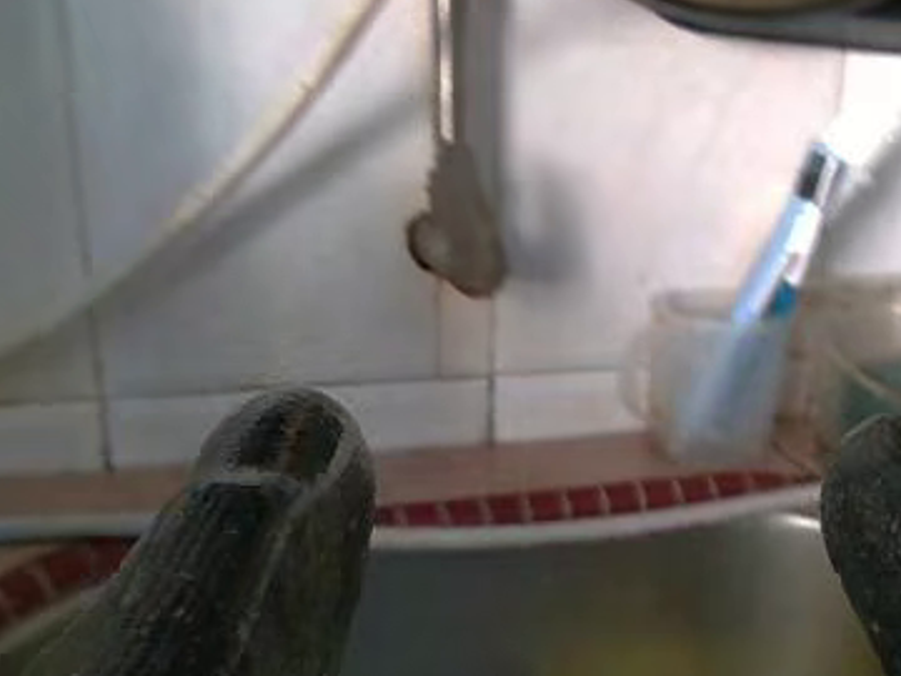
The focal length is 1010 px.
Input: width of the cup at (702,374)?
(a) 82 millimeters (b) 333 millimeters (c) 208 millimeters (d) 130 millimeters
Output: a
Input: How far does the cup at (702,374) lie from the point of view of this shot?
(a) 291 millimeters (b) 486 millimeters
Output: b
